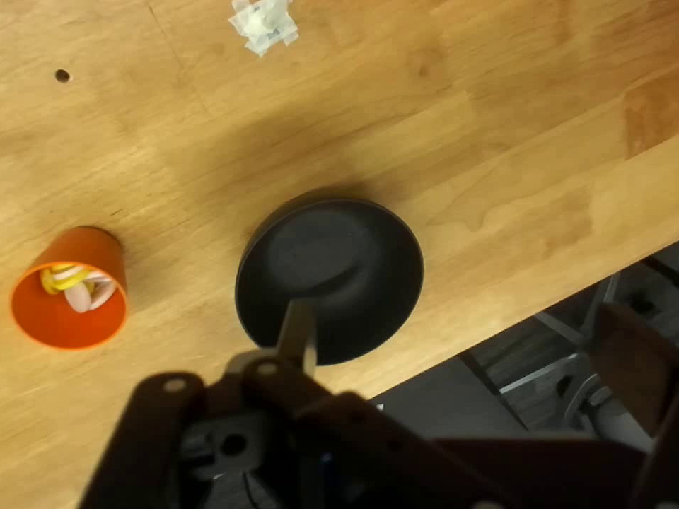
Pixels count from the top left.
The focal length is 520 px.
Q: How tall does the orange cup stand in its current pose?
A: 7.7 centimeters
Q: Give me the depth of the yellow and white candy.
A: 41.3 centimeters
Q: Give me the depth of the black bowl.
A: 52.3 centimeters
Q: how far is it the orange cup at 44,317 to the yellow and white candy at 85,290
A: 3.5 centimeters
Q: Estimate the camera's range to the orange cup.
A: 39.9 centimeters
